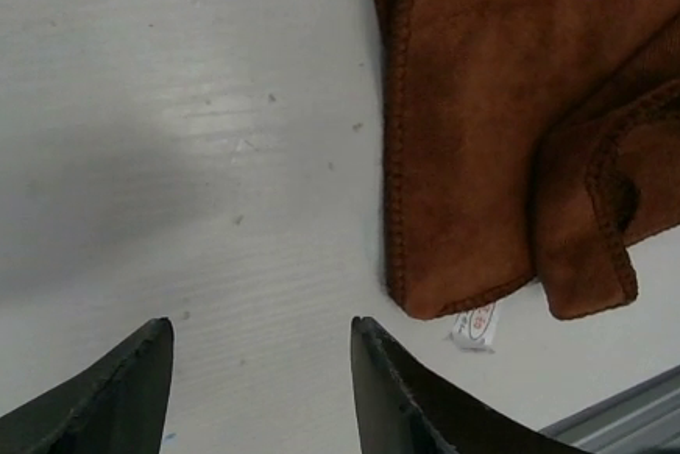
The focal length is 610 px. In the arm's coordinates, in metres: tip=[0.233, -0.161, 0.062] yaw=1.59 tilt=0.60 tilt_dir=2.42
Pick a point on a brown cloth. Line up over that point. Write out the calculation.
Brown cloth: pixel (587, 36)
Going straight down, the gripper lands at: (199, 241)
Offset right in the image ≈ 0.150 m
Offset up in the image ≈ 0.057 m
Image right, in the arm's axes = (cos(yaw), sin(yaw)) = (cos(1.59), sin(1.59)) = (-0.019, 1.000)
Image up, in the arm's axes = (-sin(yaw), cos(yaw)) = (-1.000, -0.019)
Move = offset right × image right + offset up × image up = 0.150 × (-0.019, 1.000) + 0.057 × (-1.000, -0.019) = (-0.060, 0.149) m
Goal = tip + move = (0.233, -0.161) + (-0.060, 0.149) = (0.173, -0.012) m
Distance to move = √((-0.060)² + 0.149²) = 0.161 m
Lined up to begin with (within 0.02 m)? 0.161 ≥ 0.02, so no
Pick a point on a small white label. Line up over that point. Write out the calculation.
Small white label: pixel (471, 336)
Going straight down, the gripper lands at: (199, 241)
Offset right in the image ≈ 0.121 m
Offset up in the image ≈ -0.070 m
Image right, in the arm's axes = (cos(yaw), sin(yaw)) = (cos(1.59), sin(1.59)) = (-0.019, 1.000)
Image up, in the arm's axes = (-sin(yaw), cos(yaw)) = (-1.000, -0.019)
Move = offset right × image right + offset up × image up = 0.121 × (-0.019, 1.000) + (-0.070) × (-1.000, -0.019) = (0.068, 0.122) m
Goal = tip + move = (0.233, -0.161) + (0.068, 0.122) = (0.301, -0.039) m
Distance to move = √(0.068² + 0.122²) = 0.140 m
Lined up to begin with (within 0.02 m)? 0.140 ≥ 0.02, so no
